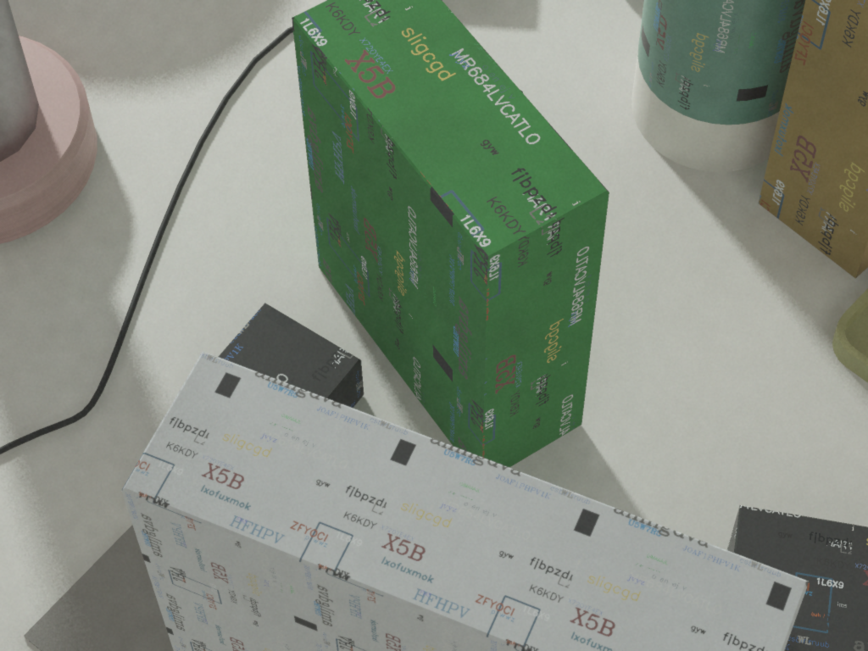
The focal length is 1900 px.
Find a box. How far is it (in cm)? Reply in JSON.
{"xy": [451, 220], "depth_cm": 75.1}
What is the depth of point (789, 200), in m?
0.96
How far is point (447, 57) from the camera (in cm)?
78.9
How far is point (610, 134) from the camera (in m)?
1.01
